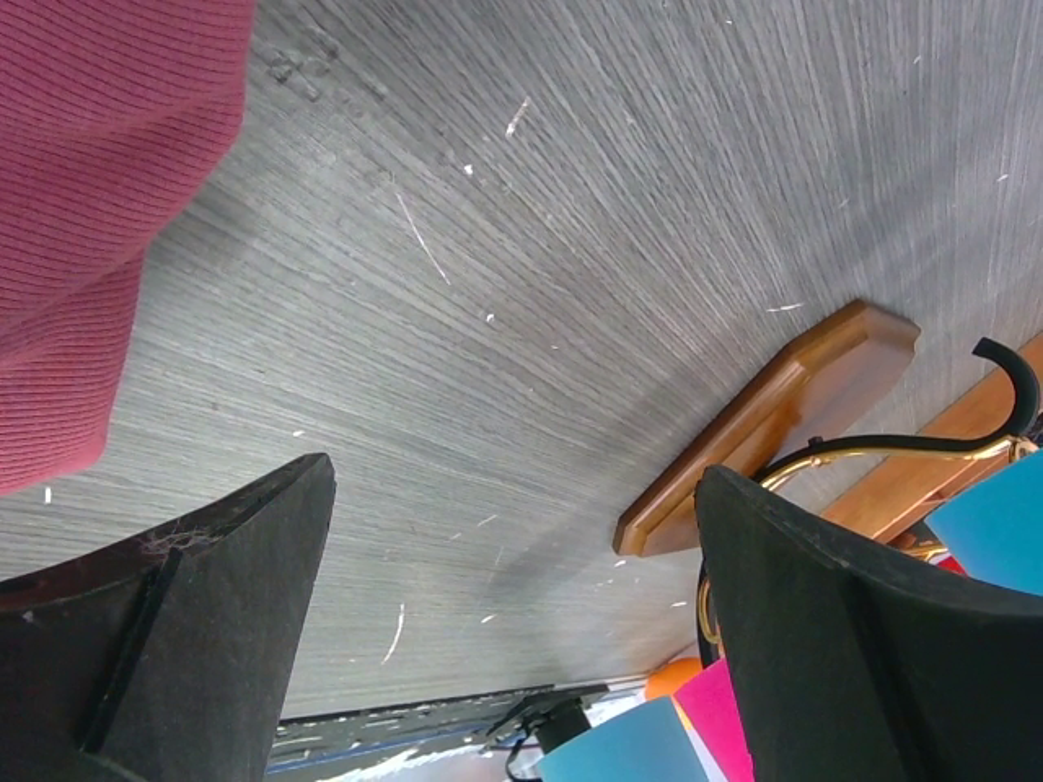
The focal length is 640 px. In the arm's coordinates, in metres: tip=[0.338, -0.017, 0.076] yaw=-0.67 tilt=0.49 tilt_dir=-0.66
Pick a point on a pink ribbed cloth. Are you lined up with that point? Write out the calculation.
Pink ribbed cloth: at (121, 90)
Spot straight below the gripper: (409, 296)
Offset right in the picture ≈ -0.045 m
Offset up in the picture ≈ 0.081 m
Picture right, in the arm's axes = (cos(yaw), sin(yaw)) = (cos(-0.67), sin(-0.67)) = (0.784, -0.621)
Picture up, in the arm's axes = (-sin(yaw), cos(yaw)) = (0.621, 0.784)
Move = offset right * picture right + offset up * picture up = -0.045 * (0.784, -0.621) + 0.081 * (0.621, 0.784) = (0.015, 0.091) m
Goal = tip + move = (0.338, -0.017) + (0.015, 0.091) = (0.353, 0.074) m
Distance to move = sqrt(0.015^2 + 0.091^2) = 0.092 m
Lined up (within 0.02 m)? 0.092 >= 0.02, so no
